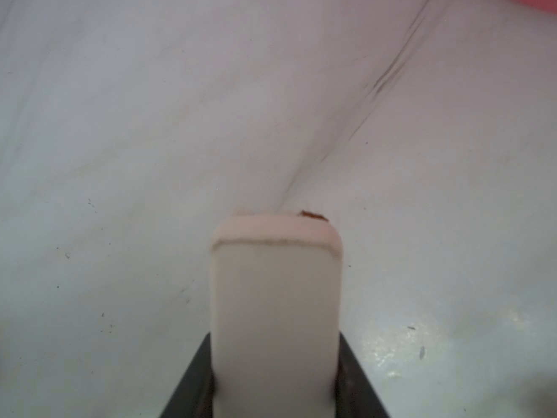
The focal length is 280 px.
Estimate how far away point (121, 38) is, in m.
0.188
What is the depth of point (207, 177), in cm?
18.4
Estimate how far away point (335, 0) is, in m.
0.152
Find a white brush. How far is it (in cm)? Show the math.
Location: (273, 327)
Endpoints: (211, 334), (338, 334)
Apparent size = 338 − 211 = 127 px
Actual size ≈ 3.0 cm
Depth = focal length × actual size / apparent size = 280 × 3.0 / 127 = 6.6 cm
